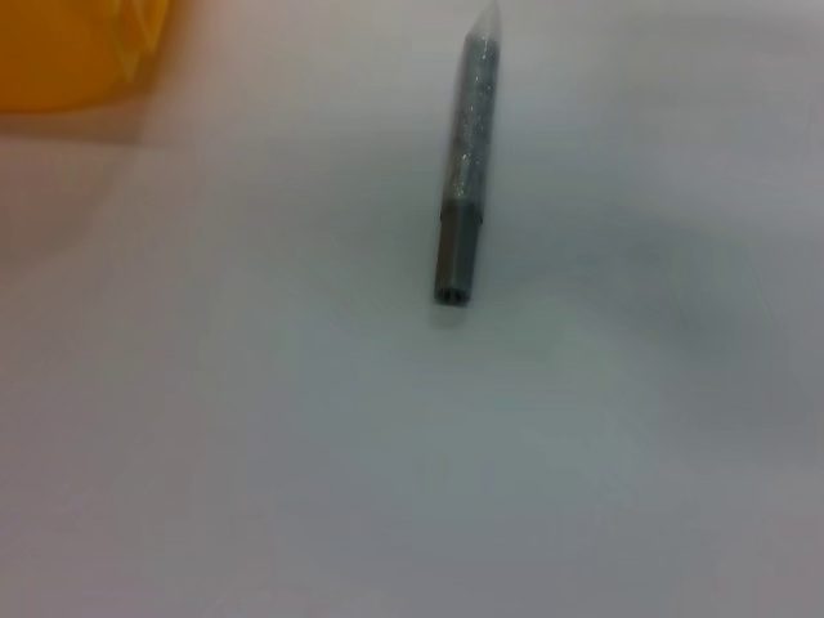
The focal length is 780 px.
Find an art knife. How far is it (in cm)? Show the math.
Position in the image: (462, 193)
Endpoints: (449, 150), (490, 155)
Apparent span = sqrt((490 - 449)**2 + (155 - 150)**2) = 41 px
True span ~ 1.5 cm
Depth = focal length * true span / apparent span = 780 * 1.5 / 41 = 28.5 cm
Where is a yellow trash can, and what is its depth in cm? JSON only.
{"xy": [65, 53], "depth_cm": 25.4}
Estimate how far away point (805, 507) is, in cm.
21.6
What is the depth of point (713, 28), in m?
0.315
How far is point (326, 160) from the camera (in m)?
0.279
